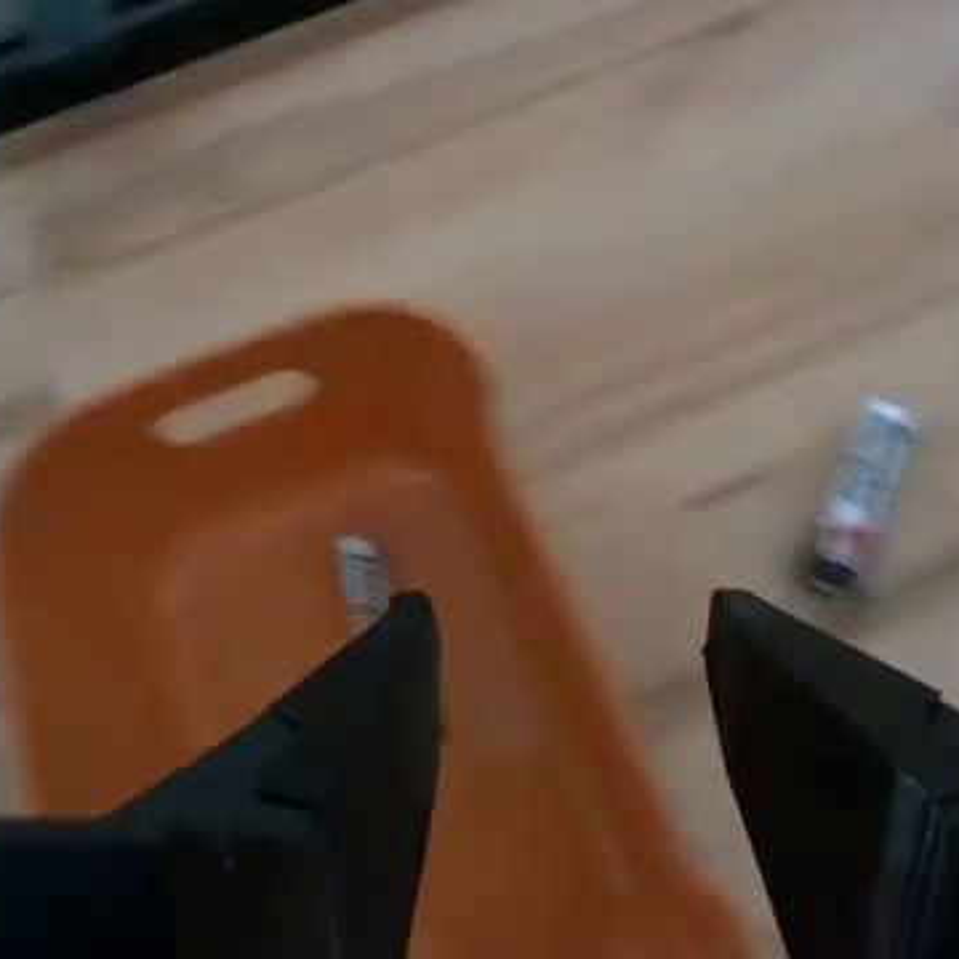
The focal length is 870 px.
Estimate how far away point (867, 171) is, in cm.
25.1
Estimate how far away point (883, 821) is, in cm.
6.5
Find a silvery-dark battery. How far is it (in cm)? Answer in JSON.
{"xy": [851, 528], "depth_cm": 20.7}
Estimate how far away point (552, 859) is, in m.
0.192
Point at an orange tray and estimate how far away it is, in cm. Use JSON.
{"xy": [163, 536], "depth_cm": 21.2}
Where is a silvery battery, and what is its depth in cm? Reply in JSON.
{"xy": [363, 574], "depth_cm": 21.7}
